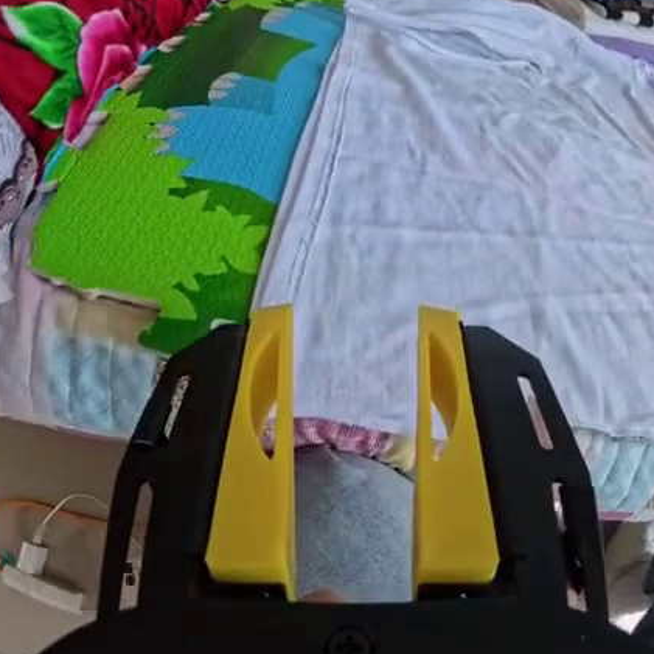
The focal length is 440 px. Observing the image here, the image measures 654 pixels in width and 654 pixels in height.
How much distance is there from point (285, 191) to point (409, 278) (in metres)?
0.12

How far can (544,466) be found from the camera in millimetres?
73

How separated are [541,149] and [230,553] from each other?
484mm

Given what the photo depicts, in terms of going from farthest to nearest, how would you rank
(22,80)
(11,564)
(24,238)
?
1. (11,564)
2. (24,238)
3. (22,80)

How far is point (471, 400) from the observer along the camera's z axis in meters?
0.09

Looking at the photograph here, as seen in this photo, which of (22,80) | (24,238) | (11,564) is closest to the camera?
(22,80)

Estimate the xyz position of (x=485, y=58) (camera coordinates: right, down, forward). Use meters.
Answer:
(0.214, -0.369, 0.501)

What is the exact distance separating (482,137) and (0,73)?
430mm

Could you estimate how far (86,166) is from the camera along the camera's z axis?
1.041ft

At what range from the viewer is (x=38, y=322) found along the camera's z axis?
0.931ft

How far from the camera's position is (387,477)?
29.8cm

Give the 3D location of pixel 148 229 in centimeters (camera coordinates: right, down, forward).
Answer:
(-13.3, -7.1, 30.3)

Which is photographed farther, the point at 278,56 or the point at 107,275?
the point at 278,56

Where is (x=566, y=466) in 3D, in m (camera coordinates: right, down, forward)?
(0.045, 0.027, 0.073)

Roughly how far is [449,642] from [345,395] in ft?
0.76

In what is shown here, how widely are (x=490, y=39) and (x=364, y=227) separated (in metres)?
0.45

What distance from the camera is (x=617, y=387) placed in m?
0.29

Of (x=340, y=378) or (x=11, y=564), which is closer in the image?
(x=340, y=378)

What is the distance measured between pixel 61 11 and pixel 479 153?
39.6 cm

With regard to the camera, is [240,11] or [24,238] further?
[240,11]

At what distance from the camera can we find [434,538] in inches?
2.56

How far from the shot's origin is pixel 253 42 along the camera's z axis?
17.58 inches

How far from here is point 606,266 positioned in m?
0.34
